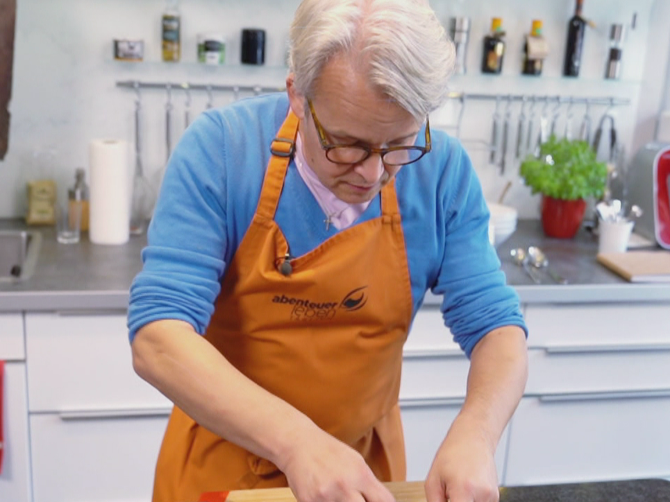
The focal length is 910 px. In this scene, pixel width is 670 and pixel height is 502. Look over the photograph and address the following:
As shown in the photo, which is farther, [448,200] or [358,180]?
[448,200]

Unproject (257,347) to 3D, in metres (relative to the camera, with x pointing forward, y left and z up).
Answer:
(1.39, 0.12, -0.15)

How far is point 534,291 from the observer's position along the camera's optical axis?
2378mm

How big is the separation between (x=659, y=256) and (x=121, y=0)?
171 cm

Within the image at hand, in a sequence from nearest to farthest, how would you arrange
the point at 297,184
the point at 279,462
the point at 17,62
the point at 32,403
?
the point at 279,462 < the point at 297,184 < the point at 32,403 < the point at 17,62

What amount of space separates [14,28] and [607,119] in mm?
1862

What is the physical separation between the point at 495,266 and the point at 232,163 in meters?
0.43

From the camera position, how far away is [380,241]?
137 centimetres

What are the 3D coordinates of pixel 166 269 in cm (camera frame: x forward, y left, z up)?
(121, 23, -2)

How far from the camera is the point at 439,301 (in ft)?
7.86

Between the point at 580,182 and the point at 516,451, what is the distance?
0.82m

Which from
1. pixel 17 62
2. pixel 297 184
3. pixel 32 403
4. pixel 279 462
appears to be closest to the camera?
pixel 279 462

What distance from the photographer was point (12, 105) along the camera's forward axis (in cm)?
268

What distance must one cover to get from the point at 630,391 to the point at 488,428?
1550 millimetres

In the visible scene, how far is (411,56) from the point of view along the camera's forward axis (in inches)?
40.8

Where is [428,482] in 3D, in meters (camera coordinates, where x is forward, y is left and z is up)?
(1.12, -0.11, -0.29)

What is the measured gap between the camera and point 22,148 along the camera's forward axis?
8.93ft

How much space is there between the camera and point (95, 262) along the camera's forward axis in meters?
2.38

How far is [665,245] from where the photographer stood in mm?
2796

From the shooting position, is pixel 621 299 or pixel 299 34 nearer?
pixel 299 34

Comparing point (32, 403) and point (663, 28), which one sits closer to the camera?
point (32, 403)

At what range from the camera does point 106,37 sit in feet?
8.80

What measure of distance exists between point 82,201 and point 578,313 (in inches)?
56.5
